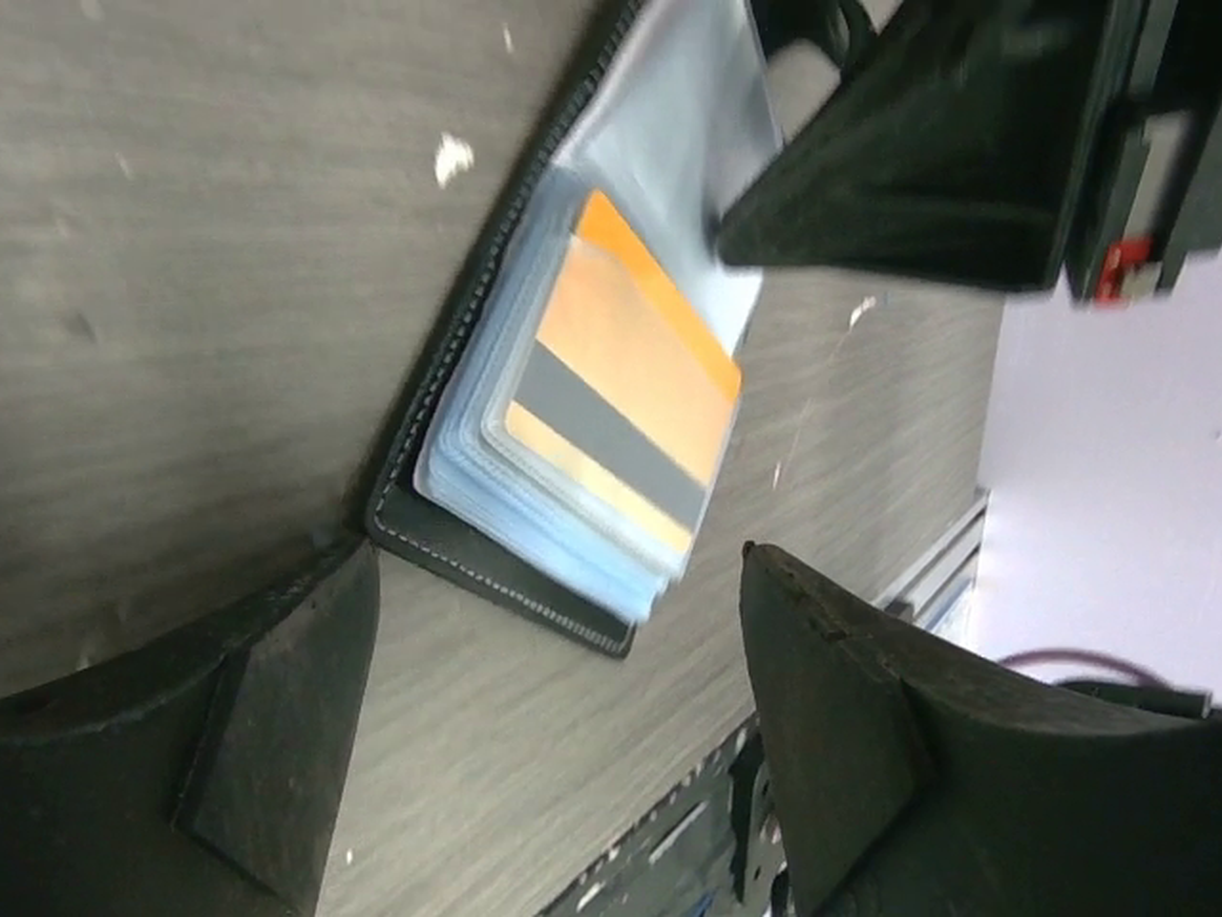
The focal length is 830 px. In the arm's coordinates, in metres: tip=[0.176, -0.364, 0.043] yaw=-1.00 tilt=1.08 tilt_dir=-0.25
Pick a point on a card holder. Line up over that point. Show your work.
Card holder: pixel (415, 530)
Going straight down, the gripper lands at: (452, 536)
Error right in the picture: about -0.009 m
Error up in the picture: about 0.003 m
Picture right, in the arm's axes = (cos(yaw), sin(yaw)) = (cos(-1.00), sin(-1.00)) = (0.540, -0.841)
Picture up, in the arm's axes = (-sin(yaw), cos(yaw)) = (0.841, 0.540)
Move = error right * picture right + error up * picture up = -0.009 * (0.540, -0.841) + 0.003 * (0.841, 0.540) = (-0.002, 0.009) m
Goal = tip + move = (0.176, -0.364) + (-0.002, 0.009) = (0.174, -0.355) m
Length of the move = sqrt((-0.002)^2 + 0.009^2) = 0.009 m
Lined up already (within 0.02 m)? 0.009 < 0.02, so yes
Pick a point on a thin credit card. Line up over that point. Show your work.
Thin credit card: pixel (621, 409)
Going straight down, the gripper lands at: (452, 536)
Error right in the picture: about 0.041 m
Error up in the picture: about 0.021 m
Picture right, in the arm's axes = (cos(yaw), sin(yaw)) = (cos(-1.00), sin(-1.00)) = (0.540, -0.841)
Picture up, in the arm's axes = (-sin(yaw), cos(yaw)) = (0.841, 0.540)
Move = error right * picture right + error up * picture up = 0.041 * (0.540, -0.841) + 0.021 * (0.841, 0.540) = (0.040, -0.023) m
Goal = tip + move = (0.176, -0.364) + (0.040, -0.023) = (0.216, -0.387) m
Length of the move = sqrt(0.040^2 + (-0.023)^2) = 0.046 m
Lined up already (within 0.02 m)? 0.046 >= 0.02, so no
